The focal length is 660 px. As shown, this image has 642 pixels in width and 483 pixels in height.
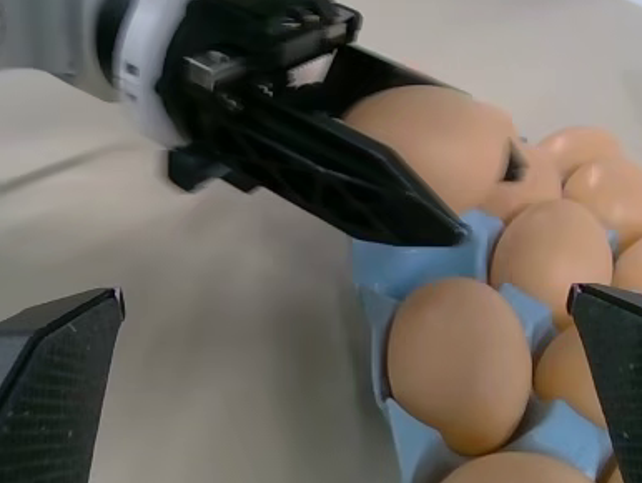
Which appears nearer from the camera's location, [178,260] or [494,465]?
[494,465]

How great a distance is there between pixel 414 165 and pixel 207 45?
6.8cm

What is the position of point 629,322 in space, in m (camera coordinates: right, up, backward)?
(0.041, -0.011, -0.086)

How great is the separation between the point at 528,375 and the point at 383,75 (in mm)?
102

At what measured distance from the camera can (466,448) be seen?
17.7cm

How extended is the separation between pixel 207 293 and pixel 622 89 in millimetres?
404

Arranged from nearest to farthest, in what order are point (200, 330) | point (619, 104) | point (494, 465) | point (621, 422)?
1. point (621, 422)
2. point (494, 465)
3. point (200, 330)
4. point (619, 104)

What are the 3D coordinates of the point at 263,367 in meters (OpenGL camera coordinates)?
(-0.019, -0.041, -0.217)

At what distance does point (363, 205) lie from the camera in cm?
17.3

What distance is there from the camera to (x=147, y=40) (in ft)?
0.610

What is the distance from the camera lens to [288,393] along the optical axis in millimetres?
209

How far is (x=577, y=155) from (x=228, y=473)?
21.2 cm

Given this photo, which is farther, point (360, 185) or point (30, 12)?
point (30, 12)

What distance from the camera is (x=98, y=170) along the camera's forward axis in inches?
11.89

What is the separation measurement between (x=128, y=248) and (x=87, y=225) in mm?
24

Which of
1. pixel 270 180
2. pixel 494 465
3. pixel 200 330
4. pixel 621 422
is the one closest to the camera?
pixel 621 422

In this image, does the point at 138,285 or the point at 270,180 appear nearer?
the point at 270,180

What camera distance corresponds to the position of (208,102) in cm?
18.1

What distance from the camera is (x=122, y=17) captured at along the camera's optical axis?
0.210 meters

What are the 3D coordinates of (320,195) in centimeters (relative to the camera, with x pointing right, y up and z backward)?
(0.0, 1.3, -17.9)

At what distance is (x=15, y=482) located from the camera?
6.5cm

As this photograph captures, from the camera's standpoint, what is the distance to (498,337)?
0.185m

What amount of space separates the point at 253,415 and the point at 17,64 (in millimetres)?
147
